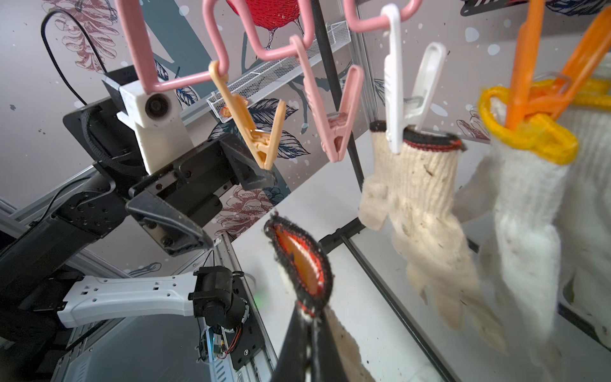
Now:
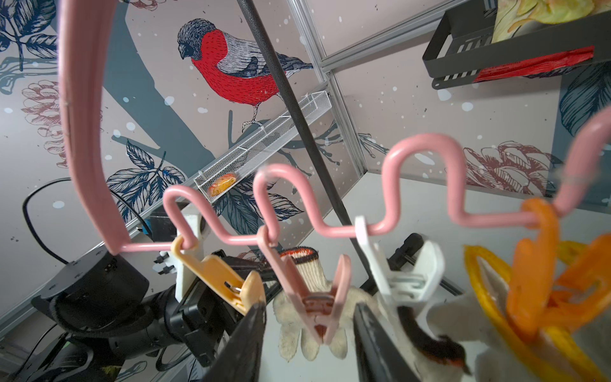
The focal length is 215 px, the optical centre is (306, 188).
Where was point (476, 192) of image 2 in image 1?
[483, 144]
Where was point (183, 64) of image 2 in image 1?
out of view
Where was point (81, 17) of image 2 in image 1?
out of view
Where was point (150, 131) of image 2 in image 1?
[164, 42]
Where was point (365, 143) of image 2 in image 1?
[380, 90]
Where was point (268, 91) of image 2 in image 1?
[286, 16]
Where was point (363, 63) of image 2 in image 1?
out of view
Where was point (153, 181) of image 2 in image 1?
hidden
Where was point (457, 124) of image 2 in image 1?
[479, 71]
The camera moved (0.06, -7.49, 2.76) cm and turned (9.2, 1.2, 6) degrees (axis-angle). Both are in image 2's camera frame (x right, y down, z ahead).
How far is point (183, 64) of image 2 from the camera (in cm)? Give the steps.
In image 1: out of view, so can't triangulate
Depth ≈ 54.3 cm
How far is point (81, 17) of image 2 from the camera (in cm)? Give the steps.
In image 1: out of view, so can't triangulate
Depth ≈ 6.3 cm
